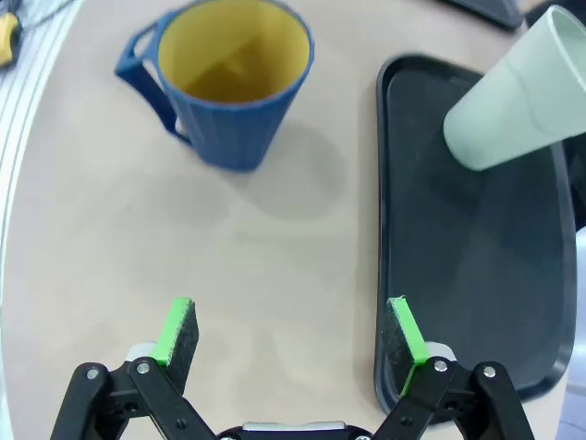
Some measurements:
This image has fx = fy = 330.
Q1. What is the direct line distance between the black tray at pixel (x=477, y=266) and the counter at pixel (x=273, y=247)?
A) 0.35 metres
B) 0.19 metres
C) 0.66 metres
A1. B

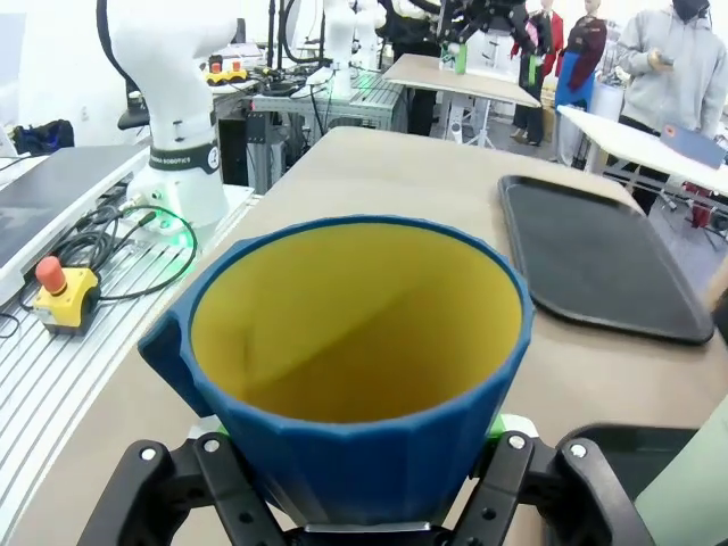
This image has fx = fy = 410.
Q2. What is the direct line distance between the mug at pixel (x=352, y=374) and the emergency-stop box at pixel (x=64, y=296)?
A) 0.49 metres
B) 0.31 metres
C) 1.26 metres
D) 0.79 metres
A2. A

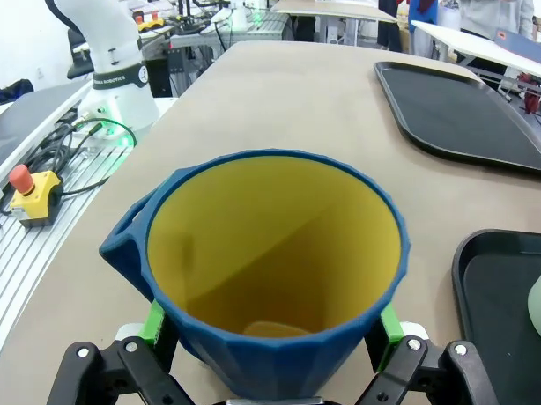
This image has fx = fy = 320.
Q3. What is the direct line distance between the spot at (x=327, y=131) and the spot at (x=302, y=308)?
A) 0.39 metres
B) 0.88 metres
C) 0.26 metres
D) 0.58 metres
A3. C

